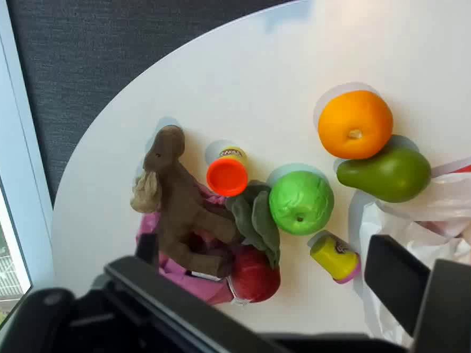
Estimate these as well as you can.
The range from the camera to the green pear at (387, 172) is 43 centimeters.
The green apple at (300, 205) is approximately 8 centimeters in width.
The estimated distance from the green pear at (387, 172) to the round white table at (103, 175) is 38 centimeters.
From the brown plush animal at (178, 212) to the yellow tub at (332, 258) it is 22 centimeters.
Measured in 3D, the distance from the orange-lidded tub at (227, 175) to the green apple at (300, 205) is 10 centimeters.
